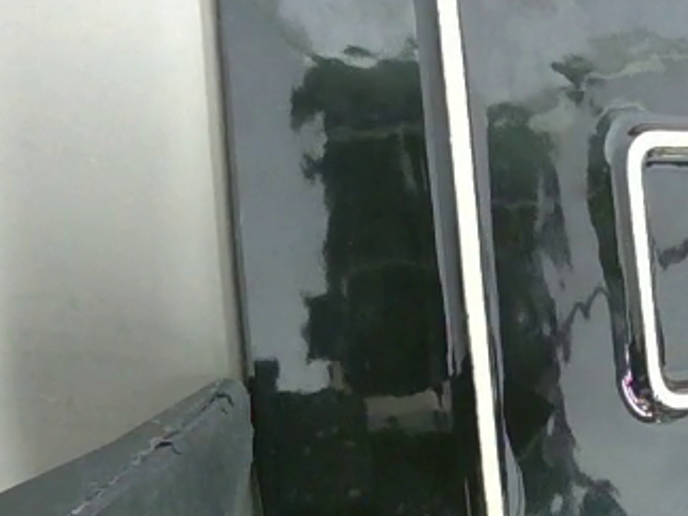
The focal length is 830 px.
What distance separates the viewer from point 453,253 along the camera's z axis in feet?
0.51

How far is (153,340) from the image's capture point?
0.497ft

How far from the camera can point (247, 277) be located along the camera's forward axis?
149 mm

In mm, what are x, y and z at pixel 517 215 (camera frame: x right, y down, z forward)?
(34, -8, 160)

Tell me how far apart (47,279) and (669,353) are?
0.12 metres

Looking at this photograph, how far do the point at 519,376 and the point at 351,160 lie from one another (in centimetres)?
5.2

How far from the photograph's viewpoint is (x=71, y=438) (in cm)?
14.5

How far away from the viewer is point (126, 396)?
5.87 inches

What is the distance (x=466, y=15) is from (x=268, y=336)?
74mm

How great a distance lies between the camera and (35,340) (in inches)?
5.71

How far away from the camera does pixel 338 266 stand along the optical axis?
0.493ft

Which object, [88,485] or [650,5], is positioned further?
[650,5]

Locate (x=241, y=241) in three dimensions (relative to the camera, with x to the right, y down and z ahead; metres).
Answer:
(-0.018, -0.003, 0.151)

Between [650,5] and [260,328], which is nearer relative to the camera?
[260,328]

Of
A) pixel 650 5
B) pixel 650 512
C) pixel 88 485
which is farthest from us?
pixel 650 5

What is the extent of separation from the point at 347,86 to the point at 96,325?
0.06m

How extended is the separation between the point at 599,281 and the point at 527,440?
0.120 feet

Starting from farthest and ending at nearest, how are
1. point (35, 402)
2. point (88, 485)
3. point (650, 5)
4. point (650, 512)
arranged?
point (650, 5) → point (650, 512) → point (35, 402) → point (88, 485)

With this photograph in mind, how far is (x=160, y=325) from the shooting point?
152mm

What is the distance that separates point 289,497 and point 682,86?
125mm

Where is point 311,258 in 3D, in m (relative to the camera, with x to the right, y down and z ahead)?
(-0.005, 0.000, 0.150)

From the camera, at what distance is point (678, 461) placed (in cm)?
16.8

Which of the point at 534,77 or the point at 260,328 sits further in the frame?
the point at 534,77
